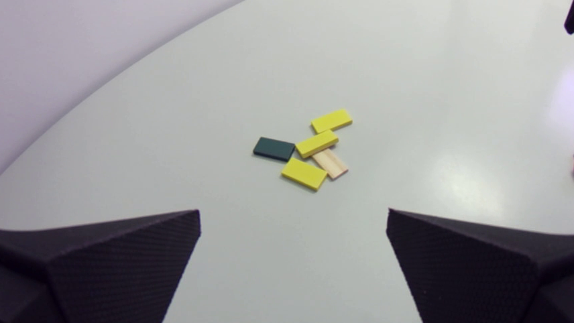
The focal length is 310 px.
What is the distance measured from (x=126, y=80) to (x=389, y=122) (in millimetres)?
457

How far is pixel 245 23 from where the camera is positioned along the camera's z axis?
52.4cm

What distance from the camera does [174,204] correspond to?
0.310 m

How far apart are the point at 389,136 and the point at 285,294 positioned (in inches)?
7.54

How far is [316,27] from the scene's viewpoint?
0.470 metres

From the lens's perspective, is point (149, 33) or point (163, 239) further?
point (149, 33)

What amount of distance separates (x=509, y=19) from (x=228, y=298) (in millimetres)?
629

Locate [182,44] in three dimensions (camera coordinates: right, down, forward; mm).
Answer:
(-200, -219, 523)

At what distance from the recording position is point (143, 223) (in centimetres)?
7.4

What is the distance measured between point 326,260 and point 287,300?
48mm

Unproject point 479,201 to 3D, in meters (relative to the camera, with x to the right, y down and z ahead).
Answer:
(0.182, 0.041, 0.246)

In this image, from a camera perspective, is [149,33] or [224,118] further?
[149,33]

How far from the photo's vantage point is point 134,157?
0.366 meters

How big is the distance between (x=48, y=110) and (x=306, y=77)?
19.84 inches

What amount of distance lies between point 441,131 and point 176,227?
0.299m

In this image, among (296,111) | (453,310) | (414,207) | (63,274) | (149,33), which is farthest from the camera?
(149,33)

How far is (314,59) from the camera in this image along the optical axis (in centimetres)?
41.5

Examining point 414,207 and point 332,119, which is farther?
point 332,119

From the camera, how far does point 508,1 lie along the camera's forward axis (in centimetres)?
45.5

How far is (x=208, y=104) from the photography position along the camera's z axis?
39.8cm

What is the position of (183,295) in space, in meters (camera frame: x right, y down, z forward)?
(-0.094, 0.123, 0.248)

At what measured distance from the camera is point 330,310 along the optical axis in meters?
0.221

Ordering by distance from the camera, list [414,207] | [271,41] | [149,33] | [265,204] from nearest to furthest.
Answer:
1. [414,207]
2. [265,204]
3. [271,41]
4. [149,33]
